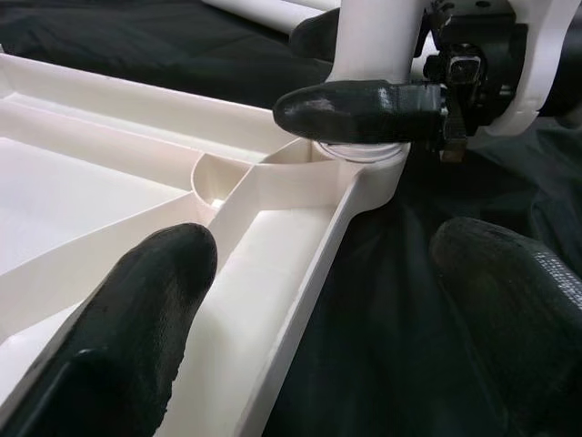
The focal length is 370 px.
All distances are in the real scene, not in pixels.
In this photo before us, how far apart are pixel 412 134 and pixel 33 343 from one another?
179 millimetres

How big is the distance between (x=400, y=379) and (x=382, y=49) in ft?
0.47

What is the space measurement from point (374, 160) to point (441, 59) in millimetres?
56

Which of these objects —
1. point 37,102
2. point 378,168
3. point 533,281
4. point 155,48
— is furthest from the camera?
point 155,48

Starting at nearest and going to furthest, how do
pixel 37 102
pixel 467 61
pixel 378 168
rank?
pixel 467 61
pixel 378 168
pixel 37 102

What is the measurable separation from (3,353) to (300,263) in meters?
0.13

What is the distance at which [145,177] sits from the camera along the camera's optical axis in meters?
0.23

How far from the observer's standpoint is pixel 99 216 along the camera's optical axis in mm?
208

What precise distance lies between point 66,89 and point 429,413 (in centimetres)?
30.4

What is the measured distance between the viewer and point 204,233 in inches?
3.62

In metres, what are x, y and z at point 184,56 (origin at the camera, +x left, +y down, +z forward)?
(0.107, -0.154, 0.355)

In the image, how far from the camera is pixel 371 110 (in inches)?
6.22

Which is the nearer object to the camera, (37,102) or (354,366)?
(354,366)

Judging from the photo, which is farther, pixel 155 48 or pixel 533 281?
pixel 155 48

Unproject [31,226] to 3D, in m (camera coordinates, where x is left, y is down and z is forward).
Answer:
(0.144, 0.005, 0.201)

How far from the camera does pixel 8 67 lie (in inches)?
10.87

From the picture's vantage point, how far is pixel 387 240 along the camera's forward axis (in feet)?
0.68

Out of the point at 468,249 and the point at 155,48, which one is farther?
the point at 155,48

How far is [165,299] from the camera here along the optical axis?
7.0 cm

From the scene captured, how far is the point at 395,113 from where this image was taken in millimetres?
158

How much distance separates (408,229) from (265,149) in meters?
0.10

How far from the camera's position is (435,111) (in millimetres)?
158

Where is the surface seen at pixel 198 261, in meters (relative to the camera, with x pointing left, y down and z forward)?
(0.022, 0.010, 0.086)
